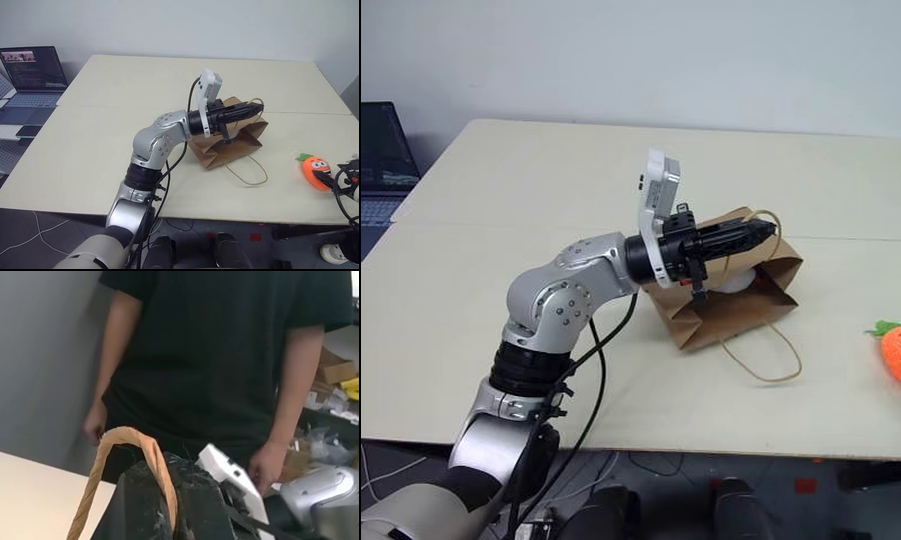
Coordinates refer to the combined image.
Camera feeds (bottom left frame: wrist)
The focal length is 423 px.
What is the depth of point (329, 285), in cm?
84.3
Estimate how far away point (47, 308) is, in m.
0.87
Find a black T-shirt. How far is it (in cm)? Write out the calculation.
Pixel: (222, 311)
Edge pixels: (141, 319), (351, 319)
Size in pixels = 351 - 141 = 210 px
True size ≈ 43.4 cm
Depth = focal length × true size / size in pixels = 423 × 43.4 / 210 = 87.4 cm
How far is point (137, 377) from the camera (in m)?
0.92
